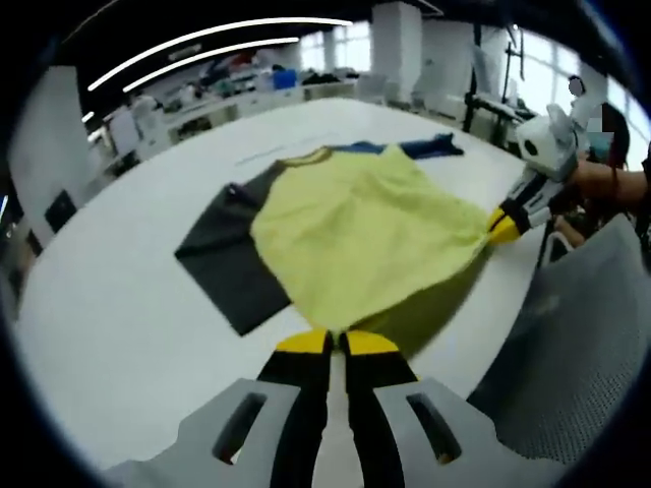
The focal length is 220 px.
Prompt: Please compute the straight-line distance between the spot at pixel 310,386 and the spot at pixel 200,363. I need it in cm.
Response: Straight line: 16.1 centimetres.

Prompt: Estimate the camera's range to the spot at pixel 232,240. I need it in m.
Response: About 0.261 metres from the camera.

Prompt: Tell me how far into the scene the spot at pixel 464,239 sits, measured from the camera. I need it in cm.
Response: About 23.8 centimetres from the camera.

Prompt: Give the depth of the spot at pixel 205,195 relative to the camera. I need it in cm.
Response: Approximately 36.2 centimetres.

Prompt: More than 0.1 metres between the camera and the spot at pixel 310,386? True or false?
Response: false

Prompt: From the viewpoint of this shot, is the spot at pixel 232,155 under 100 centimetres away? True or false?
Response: true

